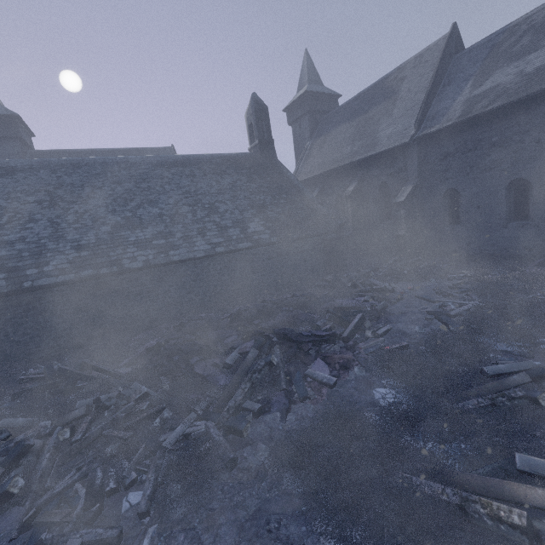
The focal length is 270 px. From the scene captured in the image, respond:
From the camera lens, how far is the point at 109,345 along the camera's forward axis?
10.1 meters

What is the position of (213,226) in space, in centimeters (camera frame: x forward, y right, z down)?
(1416, -308, -241)

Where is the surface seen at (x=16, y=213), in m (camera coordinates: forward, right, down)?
(12.11, -11.37, -2.63)

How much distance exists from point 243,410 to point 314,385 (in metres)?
1.71

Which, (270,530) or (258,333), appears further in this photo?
(258,333)

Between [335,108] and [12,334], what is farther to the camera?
[335,108]

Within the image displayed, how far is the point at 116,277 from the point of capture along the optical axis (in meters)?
11.3

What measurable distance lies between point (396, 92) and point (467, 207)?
994 cm

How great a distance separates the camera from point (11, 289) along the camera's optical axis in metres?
9.75

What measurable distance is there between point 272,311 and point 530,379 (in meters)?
7.33

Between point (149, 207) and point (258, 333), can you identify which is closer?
point (258, 333)

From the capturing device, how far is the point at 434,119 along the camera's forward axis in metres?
14.8

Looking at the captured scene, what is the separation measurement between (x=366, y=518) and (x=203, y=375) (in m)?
4.42

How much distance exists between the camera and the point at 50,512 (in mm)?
4047

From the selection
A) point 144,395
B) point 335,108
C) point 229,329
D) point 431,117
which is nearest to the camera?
point 144,395

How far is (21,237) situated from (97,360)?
6.60m

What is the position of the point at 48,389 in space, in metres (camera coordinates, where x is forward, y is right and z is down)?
(7.47, -6.15, 3.21)

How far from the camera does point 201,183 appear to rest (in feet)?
53.7

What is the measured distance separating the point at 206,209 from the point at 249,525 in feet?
44.8

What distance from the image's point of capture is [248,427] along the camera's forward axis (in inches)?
204

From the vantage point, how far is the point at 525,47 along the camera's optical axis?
12297 millimetres

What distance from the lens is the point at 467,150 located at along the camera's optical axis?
13.5 meters

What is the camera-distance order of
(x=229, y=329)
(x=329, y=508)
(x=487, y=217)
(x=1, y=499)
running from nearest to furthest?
(x=329, y=508), (x=1, y=499), (x=229, y=329), (x=487, y=217)
